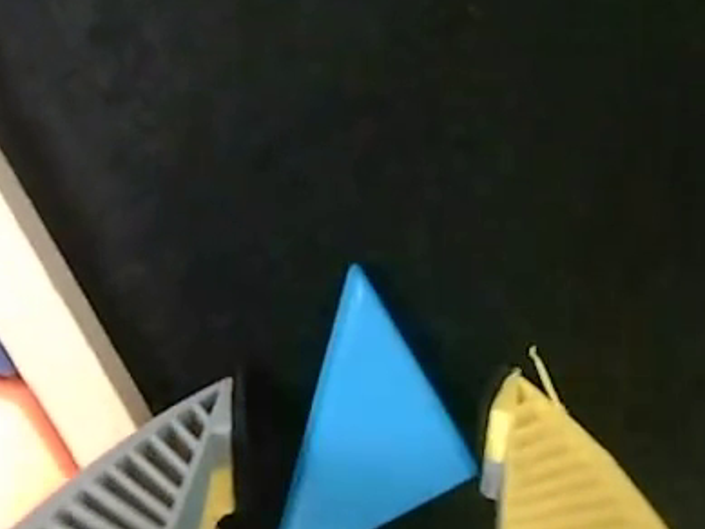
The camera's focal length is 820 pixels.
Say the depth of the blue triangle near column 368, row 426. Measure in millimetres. about 115mm
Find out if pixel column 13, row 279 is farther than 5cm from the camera yes
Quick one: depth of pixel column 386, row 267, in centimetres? about 11.6cm
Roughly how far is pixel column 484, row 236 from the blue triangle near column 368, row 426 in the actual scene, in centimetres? about 3.1cm
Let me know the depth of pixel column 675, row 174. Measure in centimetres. about 11.8cm
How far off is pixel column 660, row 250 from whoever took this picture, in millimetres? about 121mm
